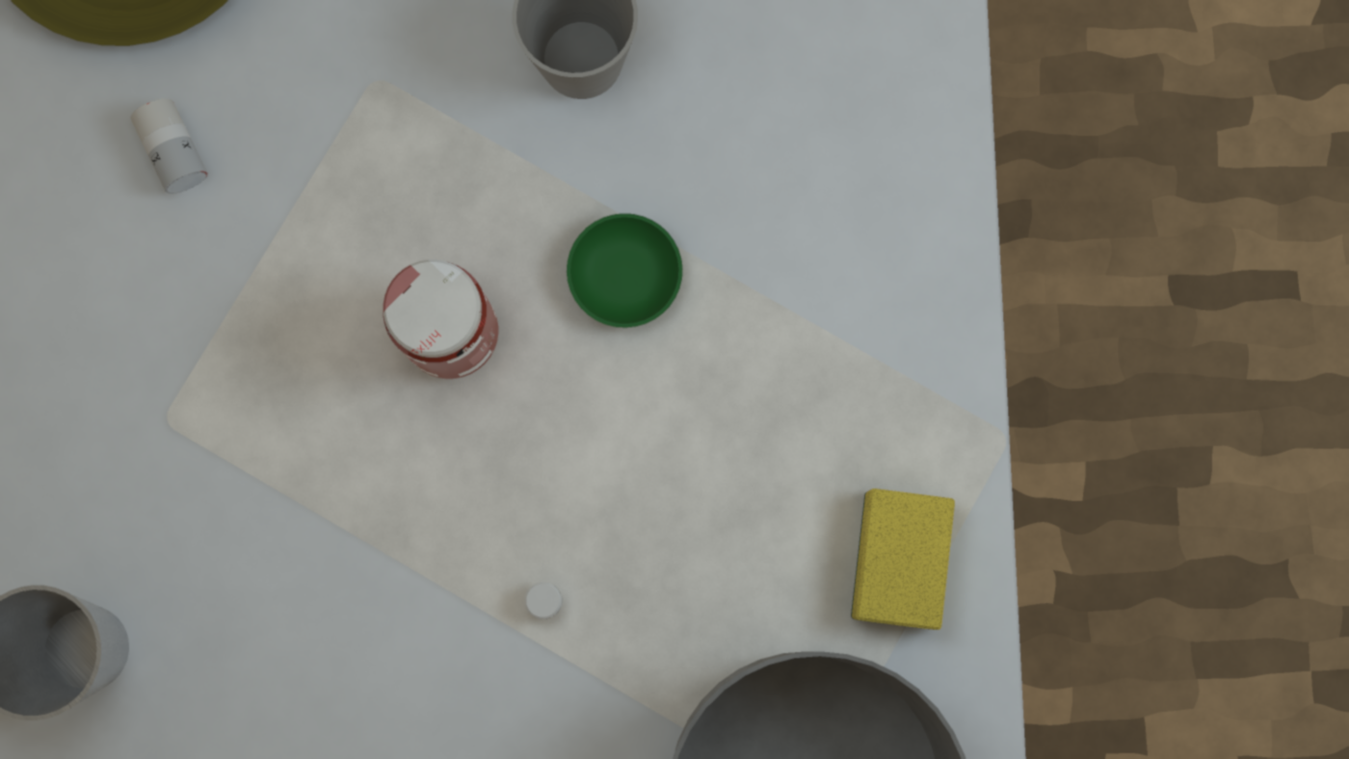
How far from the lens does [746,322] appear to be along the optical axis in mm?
1314

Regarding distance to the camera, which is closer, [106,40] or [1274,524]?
[106,40]

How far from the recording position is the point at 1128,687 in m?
1.915

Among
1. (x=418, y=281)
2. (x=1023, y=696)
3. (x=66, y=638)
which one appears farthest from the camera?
(x=1023, y=696)

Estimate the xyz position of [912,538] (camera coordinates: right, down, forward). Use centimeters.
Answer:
(16.6, 11.2, 125.8)

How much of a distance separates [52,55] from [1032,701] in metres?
1.176

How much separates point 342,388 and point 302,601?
0.156 metres

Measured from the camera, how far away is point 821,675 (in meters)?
1.278

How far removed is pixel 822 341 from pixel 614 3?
0.286 metres

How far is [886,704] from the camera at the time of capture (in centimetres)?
127.6

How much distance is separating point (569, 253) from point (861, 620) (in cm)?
33.7

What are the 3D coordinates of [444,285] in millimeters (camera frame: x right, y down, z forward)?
(-153, -63, 1201)

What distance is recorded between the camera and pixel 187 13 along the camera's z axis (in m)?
1.323

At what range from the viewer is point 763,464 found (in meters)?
1.301

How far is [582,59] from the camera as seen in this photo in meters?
1.335

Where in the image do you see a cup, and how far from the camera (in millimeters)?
(55, 651), 1279 millimeters

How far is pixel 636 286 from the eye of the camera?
4.306 feet

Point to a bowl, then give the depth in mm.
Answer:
(624, 270), 1314 mm

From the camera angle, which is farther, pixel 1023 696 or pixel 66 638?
pixel 1023 696
